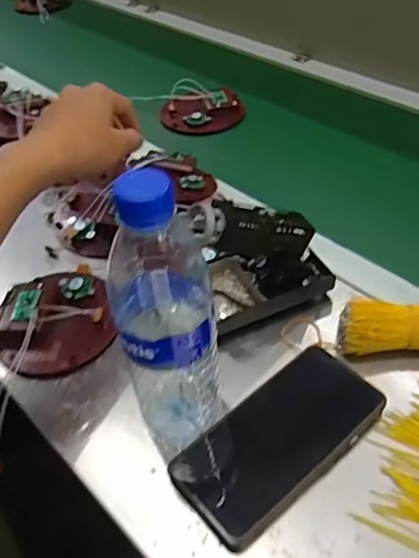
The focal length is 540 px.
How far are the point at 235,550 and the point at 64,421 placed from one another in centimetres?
17.0

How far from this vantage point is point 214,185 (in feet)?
2.079

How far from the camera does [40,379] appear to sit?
0.472 meters

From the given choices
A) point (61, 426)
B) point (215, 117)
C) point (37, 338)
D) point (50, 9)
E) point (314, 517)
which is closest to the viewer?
point (314, 517)

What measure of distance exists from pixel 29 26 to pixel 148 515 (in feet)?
4.207

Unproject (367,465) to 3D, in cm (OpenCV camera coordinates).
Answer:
(11.6, 13.7, 39.7)

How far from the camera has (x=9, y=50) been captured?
1402 mm

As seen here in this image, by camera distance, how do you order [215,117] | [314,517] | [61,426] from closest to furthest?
[314,517] → [61,426] → [215,117]

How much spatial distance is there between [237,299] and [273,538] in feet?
0.700

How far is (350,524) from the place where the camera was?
370 mm

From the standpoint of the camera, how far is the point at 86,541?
3.128 ft

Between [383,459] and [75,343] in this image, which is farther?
[75,343]

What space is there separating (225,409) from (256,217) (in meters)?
0.161

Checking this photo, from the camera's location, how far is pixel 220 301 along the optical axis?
51.3cm

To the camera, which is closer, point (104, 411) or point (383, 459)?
point (383, 459)

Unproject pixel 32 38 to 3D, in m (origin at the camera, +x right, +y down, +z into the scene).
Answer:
(-0.434, -0.589, 1.307)

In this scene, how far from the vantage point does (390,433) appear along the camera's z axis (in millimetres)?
417

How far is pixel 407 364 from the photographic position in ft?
1.577

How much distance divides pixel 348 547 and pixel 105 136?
1.220 ft

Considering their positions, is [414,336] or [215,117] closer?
[414,336]

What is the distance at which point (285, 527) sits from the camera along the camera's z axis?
37.2cm

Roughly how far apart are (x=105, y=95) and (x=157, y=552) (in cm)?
37.6

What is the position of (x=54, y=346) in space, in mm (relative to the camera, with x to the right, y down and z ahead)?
(-141, 62, 488)
